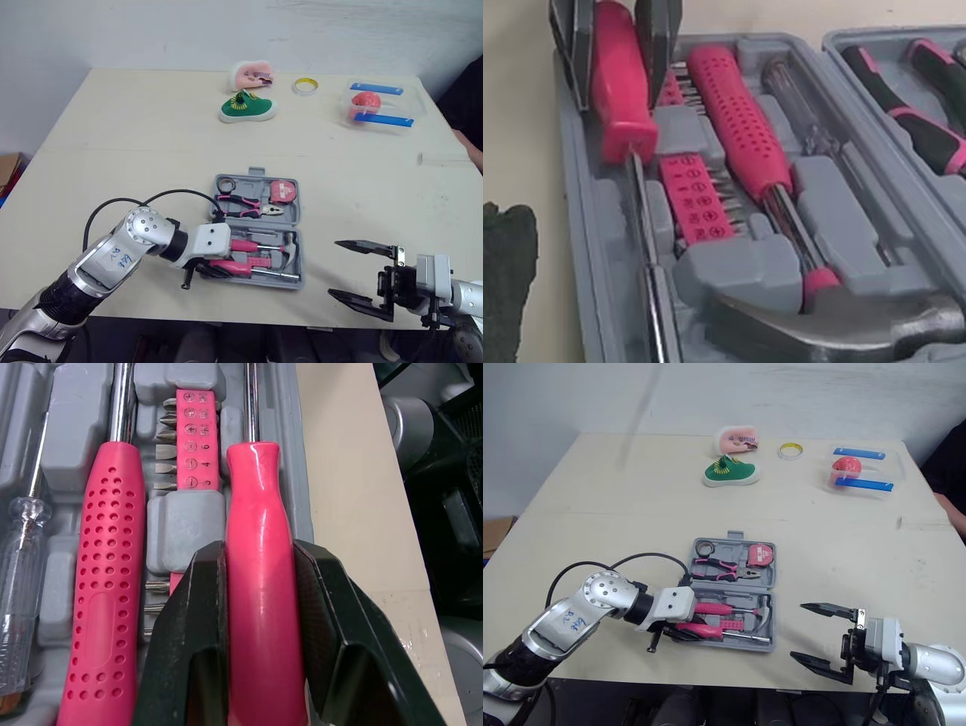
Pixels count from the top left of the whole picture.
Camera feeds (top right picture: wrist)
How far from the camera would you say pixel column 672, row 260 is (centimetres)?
Its depth is about 21.7 cm.
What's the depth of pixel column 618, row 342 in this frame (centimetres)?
Roughly 18.4 cm from the viewpoint.
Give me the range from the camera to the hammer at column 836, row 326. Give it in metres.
0.193 m from the camera.
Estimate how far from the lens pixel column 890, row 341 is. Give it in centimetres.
The camera is 19.3 cm from pixel column 890, row 341.
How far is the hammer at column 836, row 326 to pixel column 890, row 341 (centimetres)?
That's roughly 1.6 cm.
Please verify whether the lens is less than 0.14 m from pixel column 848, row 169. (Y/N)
N
